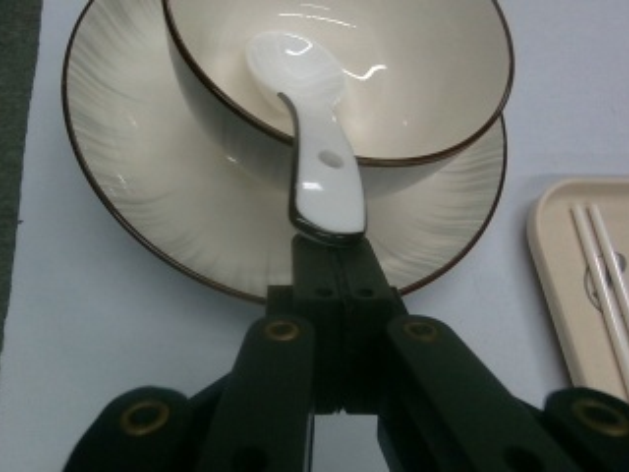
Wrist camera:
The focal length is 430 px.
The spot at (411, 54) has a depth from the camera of 180 mm.
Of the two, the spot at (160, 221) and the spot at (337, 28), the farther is the spot at (337, 28).
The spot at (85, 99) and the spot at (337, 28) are 107 mm apart.
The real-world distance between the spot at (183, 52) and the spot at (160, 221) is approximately 63 mm.
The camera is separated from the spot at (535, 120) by 245 mm.
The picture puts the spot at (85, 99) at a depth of 150 mm.
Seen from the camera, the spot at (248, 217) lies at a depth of 170 mm.
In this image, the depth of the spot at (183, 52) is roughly 110 mm.
